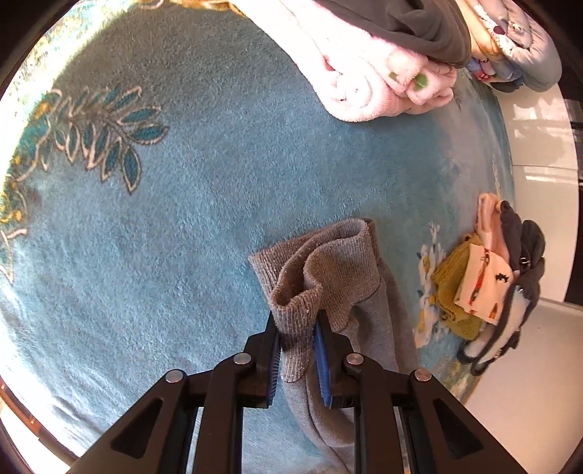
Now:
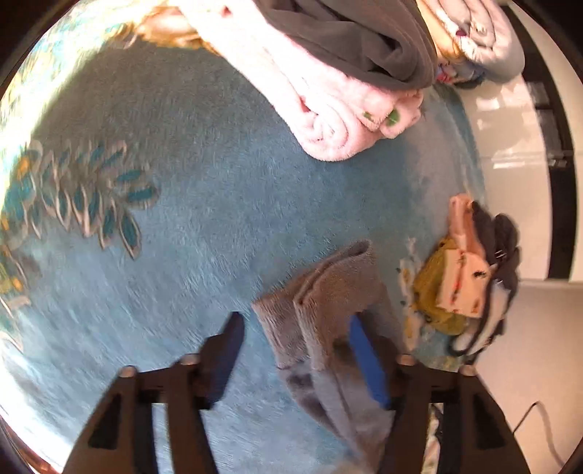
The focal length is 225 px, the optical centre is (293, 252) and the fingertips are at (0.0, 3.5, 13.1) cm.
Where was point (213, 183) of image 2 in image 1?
[224, 126]
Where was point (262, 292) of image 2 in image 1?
[262, 246]
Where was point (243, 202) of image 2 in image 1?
[253, 148]
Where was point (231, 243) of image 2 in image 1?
[234, 187]
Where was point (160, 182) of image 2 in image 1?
[170, 121]
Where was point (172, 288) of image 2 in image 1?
[164, 227]
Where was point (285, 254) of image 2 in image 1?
[294, 209]
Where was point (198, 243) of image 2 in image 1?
[199, 182]
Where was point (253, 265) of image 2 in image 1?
[256, 215]
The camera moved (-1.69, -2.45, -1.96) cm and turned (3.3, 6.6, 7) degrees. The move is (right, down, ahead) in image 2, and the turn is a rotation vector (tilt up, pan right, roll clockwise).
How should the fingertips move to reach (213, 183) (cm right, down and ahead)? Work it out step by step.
Same point in image 1: (224, 126)
Lens distortion: too large to triangulate
Depth ≈ 15.9 cm
Right of the camera ≈ -6.2 cm
Down from the camera ≈ -5.3 cm
Offset = (right, down, depth) - fingertips = (-6.2, -5.3, 15.9) - (0.0, 3.5, 13.1) = (-6.2, -8.8, 2.8) cm
Between the fingers? no
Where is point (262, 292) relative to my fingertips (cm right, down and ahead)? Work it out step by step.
Same point in image 1: (262, 246)
Lens distortion: small
With the camera's turn undone = (262, 246) rotated by (-3.3, -6.6, -7) degrees = (235, 264)
Parallax in y = 264 - 292 = -28 px
Pixels from centre = 264 - 252 = 12 px
Depth = (focal length · move down - pixels from centre · move ahead) / parallax = (225 · (-2.45) - 12 · (-1.96)) / (-28) = (-551.25 - (-23.52)) / (-28) = -527.73 / (-28) = 18.8 cm
Right of the camera ≈ -2.7 cm
Down from the camera ≈ 3.5 cm
Offset = (right, down, depth) - fingertips = (-2.7, 3.5, 18.8) - (0.0, 3.5, 13.1) = (-2.7, 0.0, 5.7) cm
Between the fingers? no
